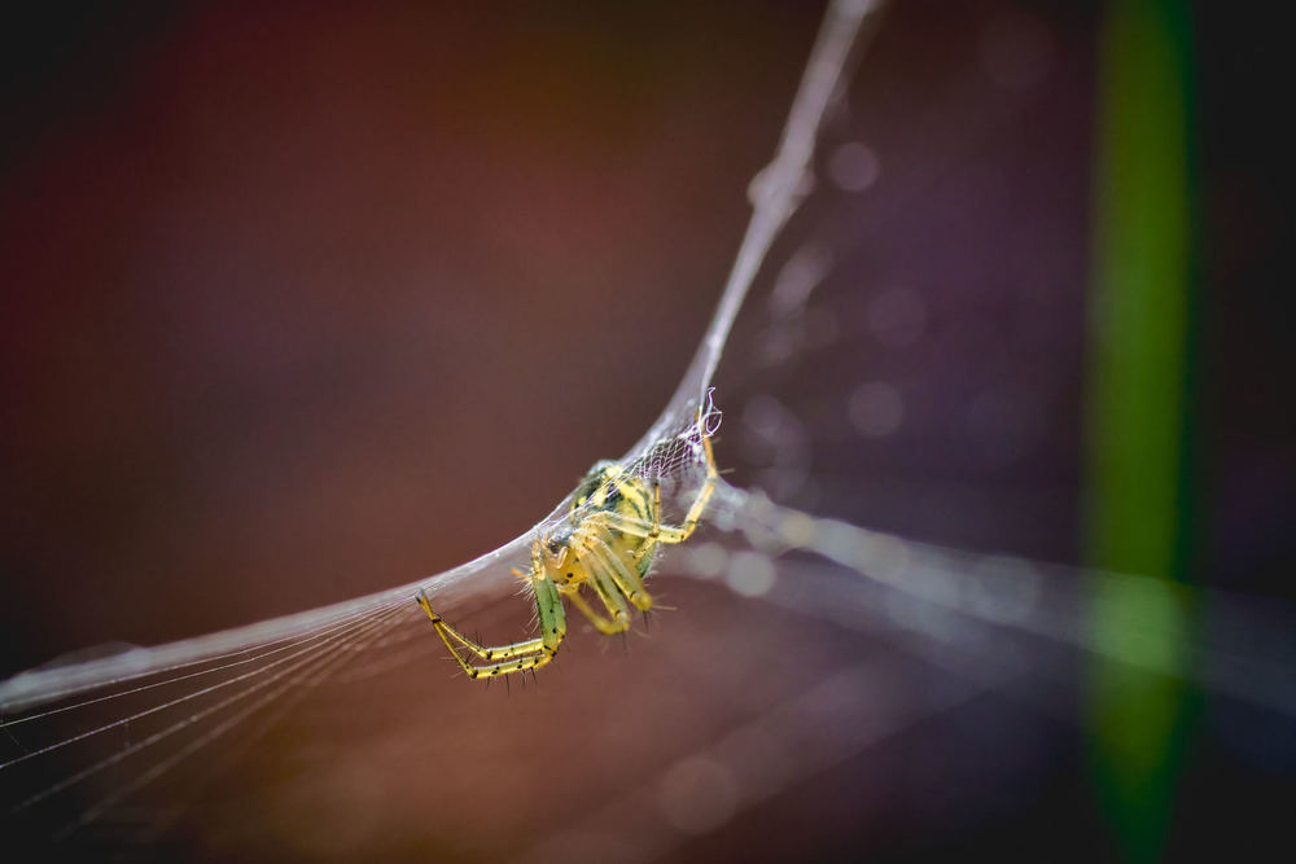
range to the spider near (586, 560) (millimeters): 27
